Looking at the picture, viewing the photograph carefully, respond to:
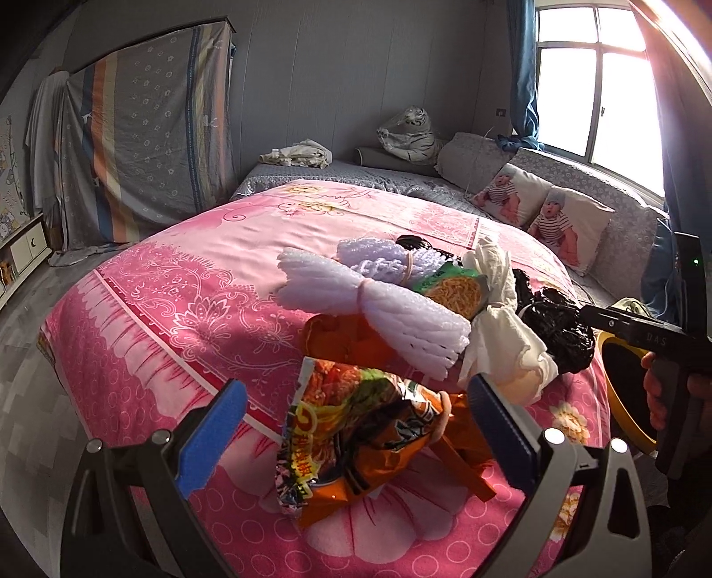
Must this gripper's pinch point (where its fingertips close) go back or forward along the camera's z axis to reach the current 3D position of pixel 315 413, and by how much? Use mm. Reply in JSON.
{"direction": "back", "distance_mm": 25}

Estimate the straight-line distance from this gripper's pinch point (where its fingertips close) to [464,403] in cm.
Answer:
6.1

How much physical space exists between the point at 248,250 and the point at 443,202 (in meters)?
1.171

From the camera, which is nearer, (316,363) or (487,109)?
(316,363)

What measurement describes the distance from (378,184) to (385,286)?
1469mm

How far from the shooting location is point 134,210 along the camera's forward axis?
146.6cm

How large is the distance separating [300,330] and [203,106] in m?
1.927

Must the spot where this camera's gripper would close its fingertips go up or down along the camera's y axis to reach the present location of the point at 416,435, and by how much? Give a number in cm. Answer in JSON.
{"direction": "down", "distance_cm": 3.1}

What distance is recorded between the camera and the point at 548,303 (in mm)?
221

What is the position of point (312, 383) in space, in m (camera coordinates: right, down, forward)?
(-0.018, 0.034, 0.110)

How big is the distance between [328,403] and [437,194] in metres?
1.543

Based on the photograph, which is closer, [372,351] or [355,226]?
[372,351]

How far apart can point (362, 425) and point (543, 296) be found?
247mm

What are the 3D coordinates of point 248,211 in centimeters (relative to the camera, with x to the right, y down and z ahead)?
(-21.2, -18.0, 49.2)

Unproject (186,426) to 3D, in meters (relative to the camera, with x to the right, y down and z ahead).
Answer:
(-0.054, 0.040, 0.068)

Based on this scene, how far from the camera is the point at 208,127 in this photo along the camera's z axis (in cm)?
135.2

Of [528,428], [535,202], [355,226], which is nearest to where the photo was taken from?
[528,428]

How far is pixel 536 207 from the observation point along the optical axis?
1144mm

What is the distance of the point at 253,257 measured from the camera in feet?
1.114

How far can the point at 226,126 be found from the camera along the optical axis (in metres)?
1.505

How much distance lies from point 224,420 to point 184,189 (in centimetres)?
204.2

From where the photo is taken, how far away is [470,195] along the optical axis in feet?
5.169

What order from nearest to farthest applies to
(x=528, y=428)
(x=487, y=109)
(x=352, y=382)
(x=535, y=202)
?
(x=528, y=428) → (x=352, y=382) → (x=535, y=202) → (x=487, y=109)

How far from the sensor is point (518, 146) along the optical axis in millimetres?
1413

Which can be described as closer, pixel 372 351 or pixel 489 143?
pixel 372 351

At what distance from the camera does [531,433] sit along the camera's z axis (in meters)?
0.064

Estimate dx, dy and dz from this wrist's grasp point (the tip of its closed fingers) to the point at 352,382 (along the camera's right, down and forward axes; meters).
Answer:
(-0.001, -0.001, -0.018)
